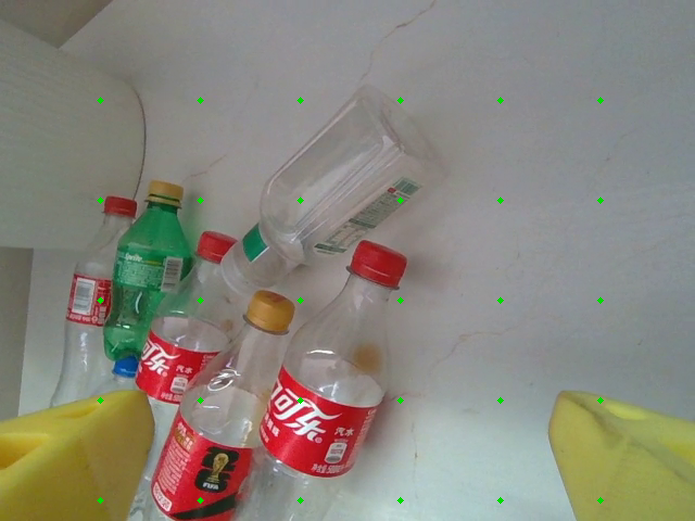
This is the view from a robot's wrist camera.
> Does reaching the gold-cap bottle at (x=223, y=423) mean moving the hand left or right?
Left
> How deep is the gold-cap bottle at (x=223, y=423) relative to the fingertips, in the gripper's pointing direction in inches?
4.9 in
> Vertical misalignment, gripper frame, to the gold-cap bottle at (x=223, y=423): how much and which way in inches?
5.5 in down
